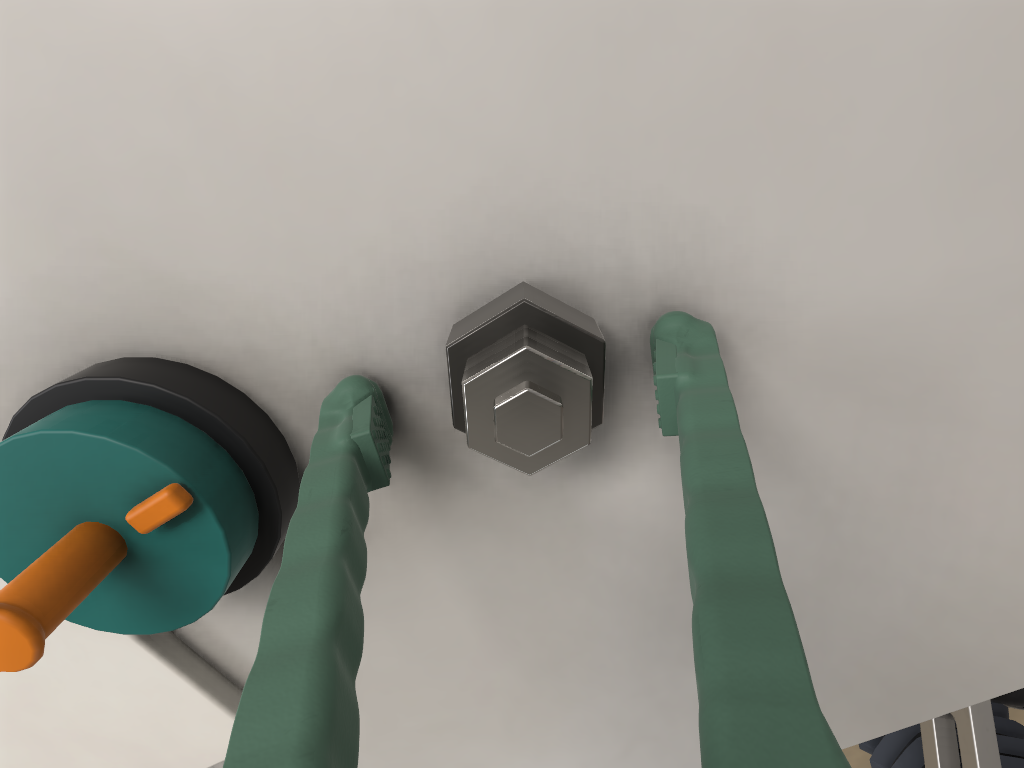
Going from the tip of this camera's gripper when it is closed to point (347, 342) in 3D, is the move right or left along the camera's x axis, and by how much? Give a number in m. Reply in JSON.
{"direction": "left", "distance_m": 0.055}

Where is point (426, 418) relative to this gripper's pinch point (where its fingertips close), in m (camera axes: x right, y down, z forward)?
(-0.031, 0.014, 0.007)

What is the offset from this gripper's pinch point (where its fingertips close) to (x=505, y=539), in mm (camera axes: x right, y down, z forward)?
(-4, 61, 28)

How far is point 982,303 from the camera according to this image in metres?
0.163

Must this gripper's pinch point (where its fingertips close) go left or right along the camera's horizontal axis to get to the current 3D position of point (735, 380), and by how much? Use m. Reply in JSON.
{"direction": "right", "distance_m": 0.073}

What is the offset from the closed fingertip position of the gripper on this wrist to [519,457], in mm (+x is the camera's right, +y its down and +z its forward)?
(0, 21, -33)

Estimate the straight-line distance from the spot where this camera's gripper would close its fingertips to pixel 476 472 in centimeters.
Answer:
4.0

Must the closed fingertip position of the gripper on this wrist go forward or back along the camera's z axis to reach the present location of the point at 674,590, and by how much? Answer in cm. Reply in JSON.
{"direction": "forward", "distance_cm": 3.8}

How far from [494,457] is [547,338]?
35 millimetres

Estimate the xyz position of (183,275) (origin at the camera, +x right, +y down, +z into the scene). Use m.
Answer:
(-0.101, -0.033, 0.162)

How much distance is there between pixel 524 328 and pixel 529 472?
3.9 cm

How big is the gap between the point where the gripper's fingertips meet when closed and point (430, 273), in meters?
0.043

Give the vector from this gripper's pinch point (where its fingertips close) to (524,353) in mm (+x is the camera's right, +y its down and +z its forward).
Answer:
(2, -6, -45)

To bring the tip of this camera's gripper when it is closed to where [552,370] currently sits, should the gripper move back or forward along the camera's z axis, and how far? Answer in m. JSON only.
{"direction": "back", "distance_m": 0.043}

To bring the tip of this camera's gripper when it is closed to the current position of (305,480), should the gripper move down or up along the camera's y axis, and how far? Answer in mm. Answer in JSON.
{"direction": "down", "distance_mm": 24}

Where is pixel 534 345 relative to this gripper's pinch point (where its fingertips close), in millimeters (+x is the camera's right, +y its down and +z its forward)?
(4, -8, -42)

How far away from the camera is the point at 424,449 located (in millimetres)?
186

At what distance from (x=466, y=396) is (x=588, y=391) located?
0.031 metres

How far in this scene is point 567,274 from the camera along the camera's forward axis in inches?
6.33

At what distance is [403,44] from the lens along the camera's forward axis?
0.137 meters
